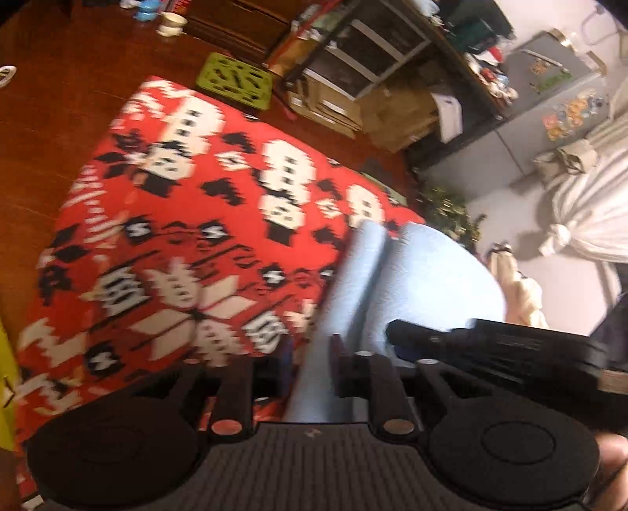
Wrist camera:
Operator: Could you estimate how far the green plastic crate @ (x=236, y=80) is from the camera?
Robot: Around 1000 mm.
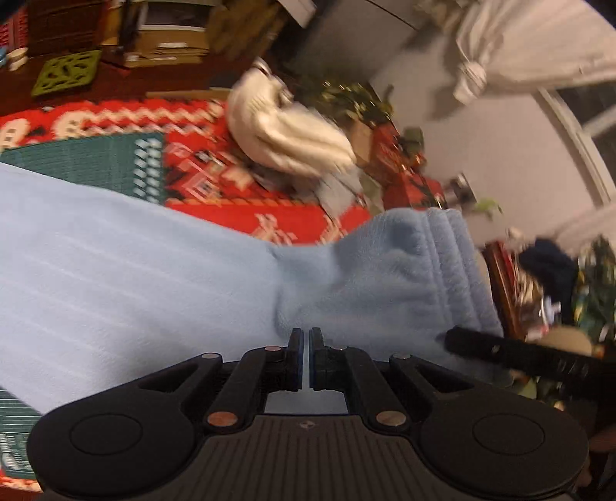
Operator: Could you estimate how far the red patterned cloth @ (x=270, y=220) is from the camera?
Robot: Around 396 mm.
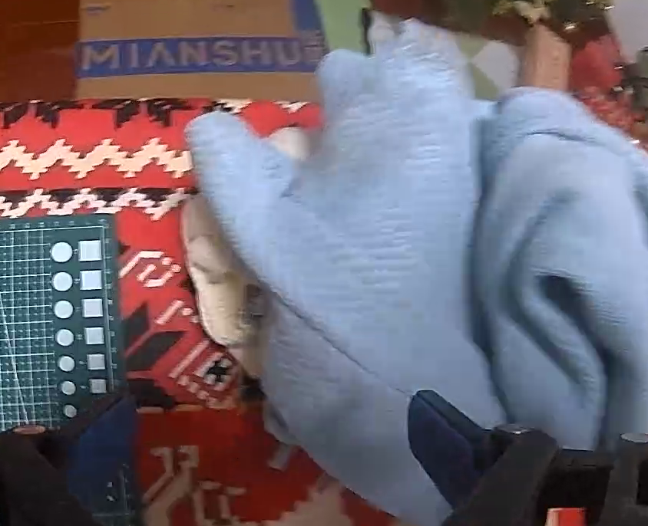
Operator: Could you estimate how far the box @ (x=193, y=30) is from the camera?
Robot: Around 1010 mm.
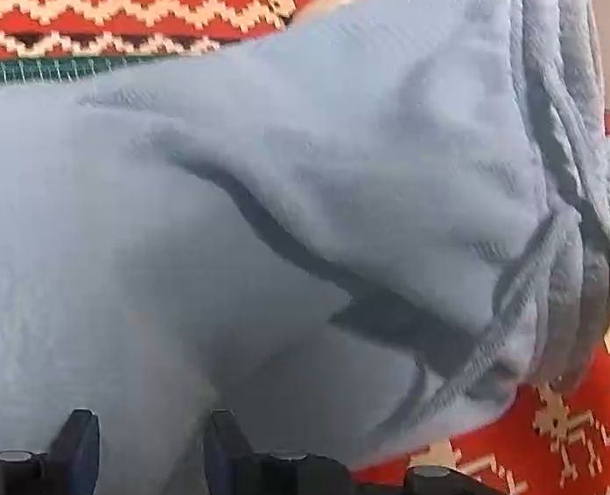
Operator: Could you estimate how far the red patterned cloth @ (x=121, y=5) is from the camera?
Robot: Around 386 mm.
